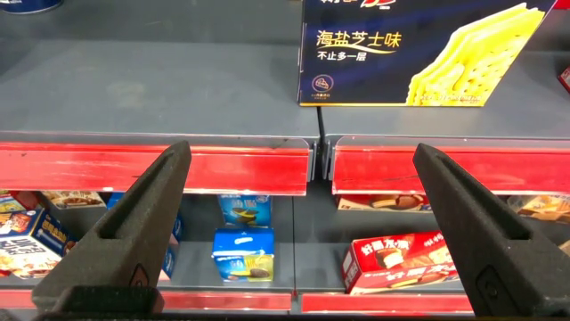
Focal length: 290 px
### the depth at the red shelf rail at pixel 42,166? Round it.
9 inches, roughly.

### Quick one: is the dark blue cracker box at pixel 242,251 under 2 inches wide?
No.

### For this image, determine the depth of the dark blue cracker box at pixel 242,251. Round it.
It's roughly 17 inches from the lens.

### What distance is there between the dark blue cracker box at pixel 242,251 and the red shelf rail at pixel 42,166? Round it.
Around 11 inches, point to point.

